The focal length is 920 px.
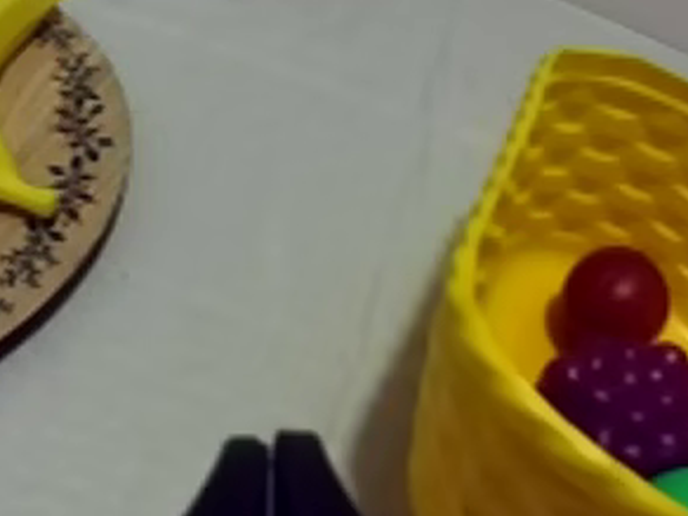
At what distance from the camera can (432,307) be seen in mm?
377

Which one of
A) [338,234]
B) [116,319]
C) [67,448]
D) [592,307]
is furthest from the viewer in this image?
[338,234]

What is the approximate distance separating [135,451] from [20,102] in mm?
177

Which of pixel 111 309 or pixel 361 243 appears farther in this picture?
pixel 361 243

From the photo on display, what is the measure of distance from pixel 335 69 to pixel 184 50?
8.0cm

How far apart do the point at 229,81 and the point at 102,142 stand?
94 millimetres

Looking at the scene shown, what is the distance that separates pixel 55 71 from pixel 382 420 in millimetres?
217

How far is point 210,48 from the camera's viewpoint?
0.463 meters

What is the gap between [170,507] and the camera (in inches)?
11.17

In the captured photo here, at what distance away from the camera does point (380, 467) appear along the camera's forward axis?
12.46 inches

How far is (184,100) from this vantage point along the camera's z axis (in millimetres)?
428

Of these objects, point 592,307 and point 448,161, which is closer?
point 592,307

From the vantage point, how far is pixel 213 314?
0.343 metres

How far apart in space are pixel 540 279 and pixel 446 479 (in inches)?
6.23

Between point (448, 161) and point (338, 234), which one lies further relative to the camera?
point (448, 161)

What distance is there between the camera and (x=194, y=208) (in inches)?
14.97

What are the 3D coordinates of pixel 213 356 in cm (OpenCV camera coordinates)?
(-4.7, 3.6, 32.9)

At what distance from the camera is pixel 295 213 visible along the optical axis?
15.49 inches

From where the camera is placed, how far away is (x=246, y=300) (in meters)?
0.353

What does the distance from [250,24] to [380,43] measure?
74 mm

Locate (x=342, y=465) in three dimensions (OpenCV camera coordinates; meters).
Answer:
(0.000, 0.072, 0.314)

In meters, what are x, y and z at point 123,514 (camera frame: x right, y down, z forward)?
(-0.069, 0.082, 0.277)

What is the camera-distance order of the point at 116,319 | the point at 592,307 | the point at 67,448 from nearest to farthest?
the point at 67,448 → the point at 116,319 → the point at 592,307
